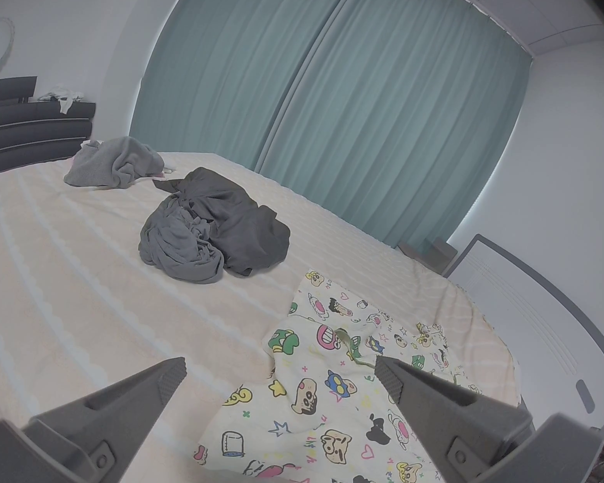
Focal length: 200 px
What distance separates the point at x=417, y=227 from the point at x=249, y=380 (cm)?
Roughly 181.5 cm.
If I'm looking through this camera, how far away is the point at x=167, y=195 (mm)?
Roughly 492 mm.
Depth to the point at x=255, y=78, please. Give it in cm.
Roughly 136.4 cm.
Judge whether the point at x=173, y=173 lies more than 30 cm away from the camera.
Yes.
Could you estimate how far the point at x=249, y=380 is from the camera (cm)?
Roughly 20.3 cm.
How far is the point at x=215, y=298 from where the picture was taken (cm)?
Roughly 28.9 cm.
